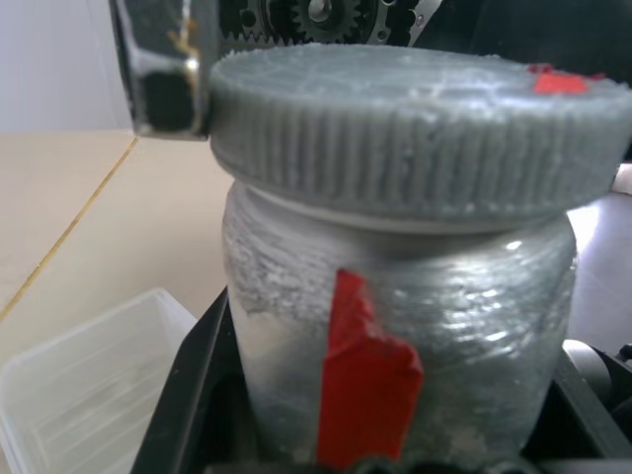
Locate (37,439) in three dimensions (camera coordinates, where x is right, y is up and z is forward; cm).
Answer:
(-14.4, -10.3, 19.7)

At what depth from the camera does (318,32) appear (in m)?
0.10

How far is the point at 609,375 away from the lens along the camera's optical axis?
1.124 ft

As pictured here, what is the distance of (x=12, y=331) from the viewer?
257 millimetres

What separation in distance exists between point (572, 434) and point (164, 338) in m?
0.24

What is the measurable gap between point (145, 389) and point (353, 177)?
0.23 m

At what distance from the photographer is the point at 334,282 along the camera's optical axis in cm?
5.5

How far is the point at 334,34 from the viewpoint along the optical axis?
9.5 cm

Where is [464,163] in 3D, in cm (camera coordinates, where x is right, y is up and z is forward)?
(1.8, 0.9, 4.6)

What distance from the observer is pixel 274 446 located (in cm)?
6.2

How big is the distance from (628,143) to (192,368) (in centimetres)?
7.2

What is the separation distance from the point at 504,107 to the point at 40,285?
35.0 cm

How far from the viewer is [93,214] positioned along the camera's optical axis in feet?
1.28

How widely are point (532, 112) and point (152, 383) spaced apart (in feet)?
0.79

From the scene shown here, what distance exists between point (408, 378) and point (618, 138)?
0.04m

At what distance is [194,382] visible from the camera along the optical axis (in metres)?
0.06

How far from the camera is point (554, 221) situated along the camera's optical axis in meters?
0.06

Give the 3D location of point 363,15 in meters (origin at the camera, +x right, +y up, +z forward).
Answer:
(0.012, 0.055, 0.095)
